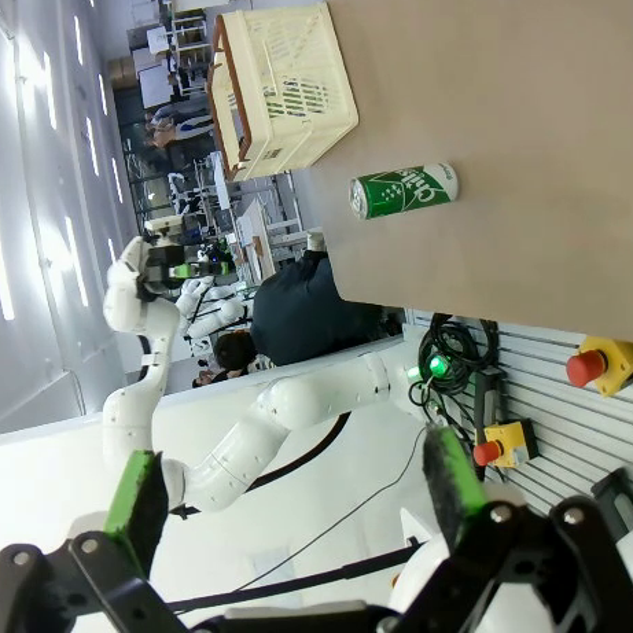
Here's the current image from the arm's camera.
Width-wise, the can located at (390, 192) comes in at 53 mm.
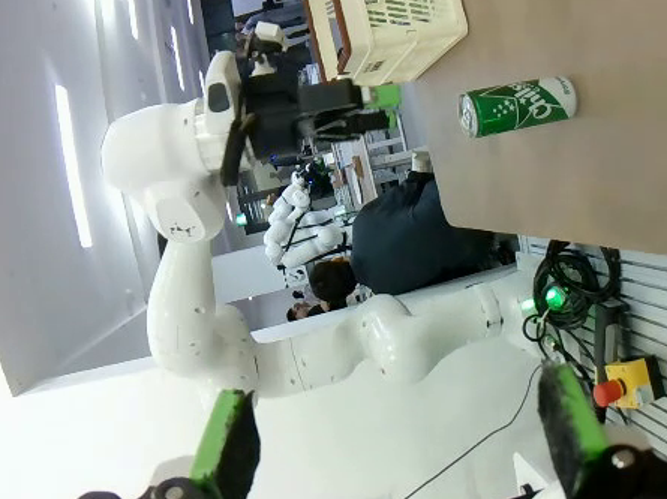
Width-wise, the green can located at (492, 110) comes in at 50 mm.
